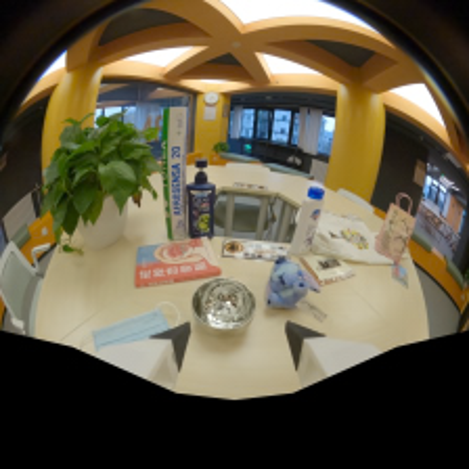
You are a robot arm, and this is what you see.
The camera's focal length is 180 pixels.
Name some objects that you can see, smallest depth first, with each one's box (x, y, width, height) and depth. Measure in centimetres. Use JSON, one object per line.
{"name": "blue face mask", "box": [92, 310, 78, 42], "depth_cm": 29.2}
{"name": "silver metal bowl", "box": [193, 278, 62, 53], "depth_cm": 33.3}
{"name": "blue plush toy", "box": [266, 258, 54, 50], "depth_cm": 33.6}
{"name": "green and white box", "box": [161, 107, 25, 134], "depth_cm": 36.4}
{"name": "red book", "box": [134, 237, 88, 50], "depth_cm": 44.1}
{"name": "white bottle", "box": [289, 186, 36, 69], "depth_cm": 45.8}
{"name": "dark blue pump bottle", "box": [186, 159, 30, 80], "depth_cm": 47.4}
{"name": "white tote bag", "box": [312, 211, 80, 53], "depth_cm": 64.1}
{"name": "white chair", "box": [337, 188, 36, 26], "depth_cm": 124.3}
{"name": "white chair", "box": [214, 163, 60, 76], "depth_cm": 132.5}
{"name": "white wall clock", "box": [205, 92, 15, 13], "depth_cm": 369.7}
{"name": "potted green plant", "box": [209, 142, 19, 23], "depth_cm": 444.4}

